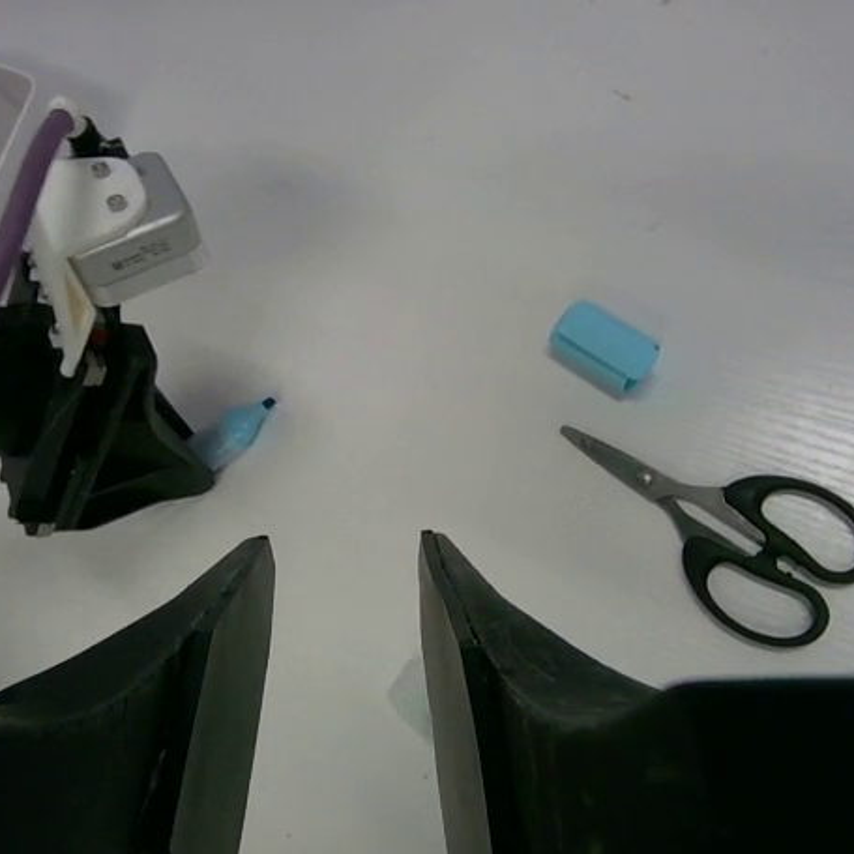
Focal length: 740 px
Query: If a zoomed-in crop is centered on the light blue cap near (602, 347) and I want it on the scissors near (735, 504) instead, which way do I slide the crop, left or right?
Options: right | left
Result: right
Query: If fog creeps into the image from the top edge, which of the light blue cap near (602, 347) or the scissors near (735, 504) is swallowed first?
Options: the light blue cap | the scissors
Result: the light blue cap
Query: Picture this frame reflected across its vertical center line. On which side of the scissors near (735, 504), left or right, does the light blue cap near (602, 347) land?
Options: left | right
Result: right
